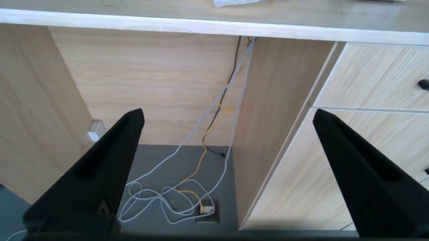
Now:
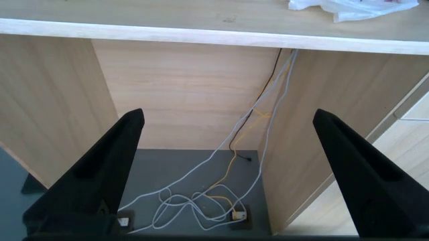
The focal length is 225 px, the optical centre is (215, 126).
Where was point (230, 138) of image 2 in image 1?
[200, 133]
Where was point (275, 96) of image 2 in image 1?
[240, 90]
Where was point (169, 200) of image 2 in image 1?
[139, 194]
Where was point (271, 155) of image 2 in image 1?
[239, 150]
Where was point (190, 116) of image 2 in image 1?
[159, 111]
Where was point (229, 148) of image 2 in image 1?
[202, 144]
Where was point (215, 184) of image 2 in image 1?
[186, 179]
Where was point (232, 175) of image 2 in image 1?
[204, 170]
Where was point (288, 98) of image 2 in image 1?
[249, 91]
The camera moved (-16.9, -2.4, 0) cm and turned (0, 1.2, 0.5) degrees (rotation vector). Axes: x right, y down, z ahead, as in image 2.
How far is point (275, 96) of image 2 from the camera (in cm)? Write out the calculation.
Same point in image 1: (240, 90)
Lens distortion: small
With the camera's turn undone = (240, 90) rotated by (0, -1.2, -0.5) degrees = (235, 90)
Shift in x = 235 - 275 = -40 px
Pixels from centre = 235 - 215 = 20 px
Depth = (focal length * move right - pixels from centre * move ahead) / shift = (225 * (-16.9) - 20 * 0) / (-40) = (-3802.5 - 0) / (-40) = -3802.5 / (-40) = 95.1 cm
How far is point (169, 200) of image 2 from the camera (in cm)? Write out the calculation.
Same point in image 1: (139, 194)
Lens distortion: small
With the camera's turn undone = (139, 194) rotated by (0, -1.2, -0.5) degrees = (134, 195)
Shift in x = 134 - 169 = -35 px
Pixels from centre = 134 - 215 = -81 px
Depth = (focal length * move right - pixels from centre * move ahead) / shift = (225 * (-16.9) - (-81) * 0) / (-35) = (-3802.5 - 0) / (-35) = -3802.5 / (-35) = 108.6 cm
